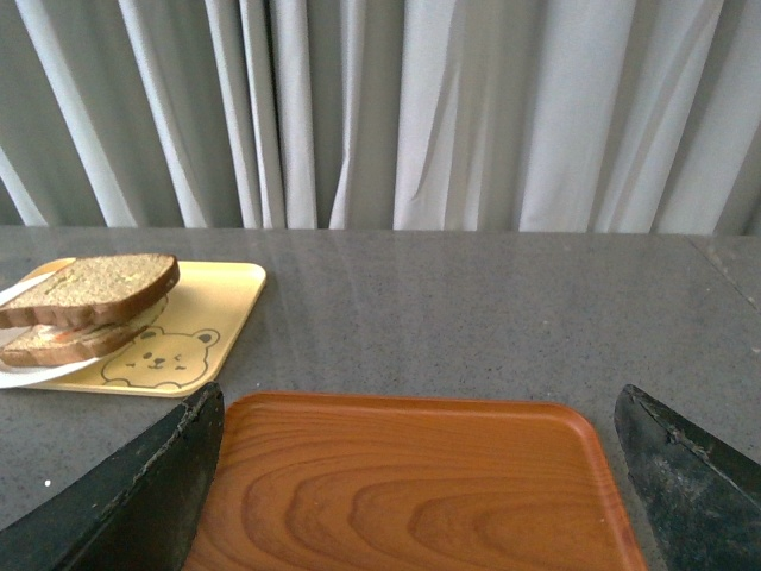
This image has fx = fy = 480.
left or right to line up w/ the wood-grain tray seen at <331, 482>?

left

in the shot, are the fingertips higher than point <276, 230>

no

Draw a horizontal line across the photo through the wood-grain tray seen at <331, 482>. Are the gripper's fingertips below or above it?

above

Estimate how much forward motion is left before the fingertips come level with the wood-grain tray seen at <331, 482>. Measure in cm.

roughly 15.6 centimeters

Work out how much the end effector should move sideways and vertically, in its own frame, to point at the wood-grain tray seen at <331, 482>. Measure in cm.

4.5 centimeters left and 22.7 centimeters down

